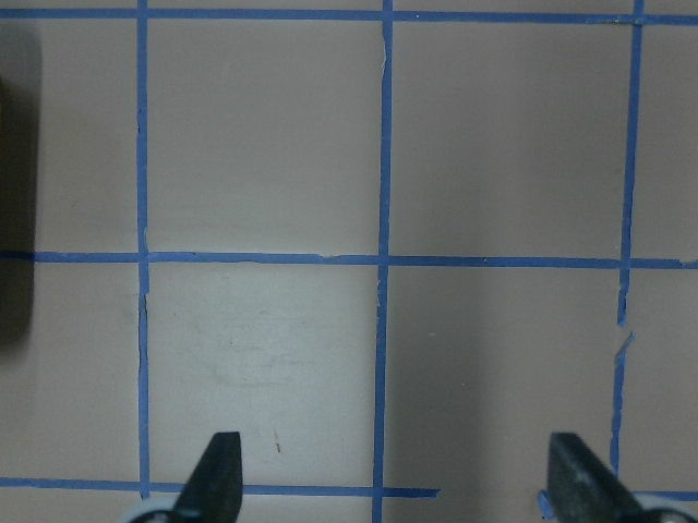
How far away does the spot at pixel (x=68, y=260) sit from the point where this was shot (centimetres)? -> ~51 cm
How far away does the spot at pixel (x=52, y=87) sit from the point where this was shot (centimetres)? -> ~50 cm
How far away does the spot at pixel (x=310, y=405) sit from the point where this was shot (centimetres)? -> ~52 cm
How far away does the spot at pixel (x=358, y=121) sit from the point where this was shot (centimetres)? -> ~50 cm
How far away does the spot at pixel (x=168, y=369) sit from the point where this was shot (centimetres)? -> ~52 cm
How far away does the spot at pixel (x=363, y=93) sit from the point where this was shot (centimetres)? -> ~50 cm
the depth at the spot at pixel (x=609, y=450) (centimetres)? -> ~52 cm
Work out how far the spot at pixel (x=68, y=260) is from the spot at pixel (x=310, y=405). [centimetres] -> ~29 cm
